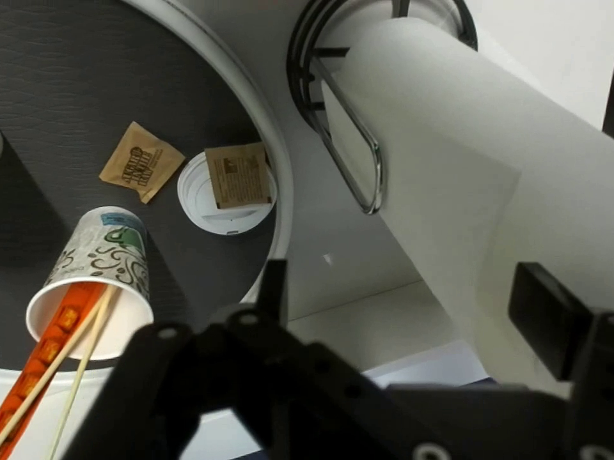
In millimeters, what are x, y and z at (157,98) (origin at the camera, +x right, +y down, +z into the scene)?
(-121, -107, 382)

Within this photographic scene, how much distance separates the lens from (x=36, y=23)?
0.336 metres

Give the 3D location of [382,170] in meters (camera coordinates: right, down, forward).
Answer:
(0.043, -0.034, 0.266)

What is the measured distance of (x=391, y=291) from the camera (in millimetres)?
617

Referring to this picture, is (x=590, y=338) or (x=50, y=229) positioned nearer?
(x=590, y=338)

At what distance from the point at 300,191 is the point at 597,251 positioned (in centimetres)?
35.2

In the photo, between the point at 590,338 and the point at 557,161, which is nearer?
the point at 590,338

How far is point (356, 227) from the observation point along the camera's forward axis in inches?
21.19

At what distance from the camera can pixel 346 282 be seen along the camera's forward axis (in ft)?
1.933

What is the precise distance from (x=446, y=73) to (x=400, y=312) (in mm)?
389

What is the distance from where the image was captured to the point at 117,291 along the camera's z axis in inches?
16.21

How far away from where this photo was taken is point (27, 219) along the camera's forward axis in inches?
16.67

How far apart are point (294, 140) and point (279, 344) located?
0.365 m

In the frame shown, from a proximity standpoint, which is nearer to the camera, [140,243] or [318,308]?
[140,243]

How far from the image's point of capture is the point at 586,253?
0.160m

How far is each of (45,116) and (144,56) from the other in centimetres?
9.3

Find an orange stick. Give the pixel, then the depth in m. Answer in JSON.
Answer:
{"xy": [31, 383], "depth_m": 0.346}

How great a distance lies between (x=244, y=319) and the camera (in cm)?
11.6
